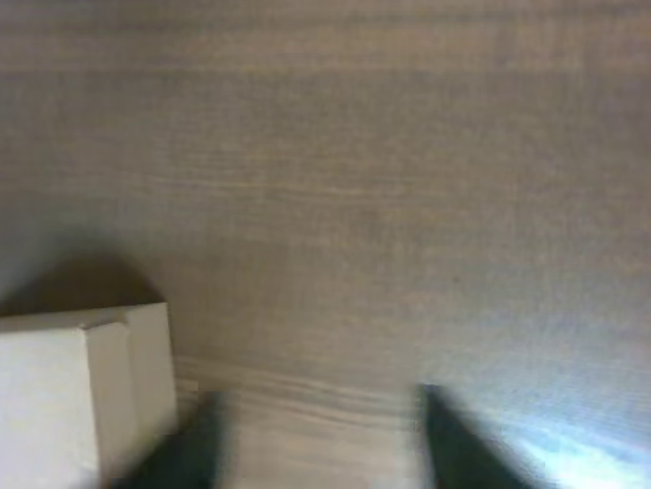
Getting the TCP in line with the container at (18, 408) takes 19.2 centimetres to the left and 13.6 centimetres down.
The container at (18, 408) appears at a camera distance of 27.2 centimetres.
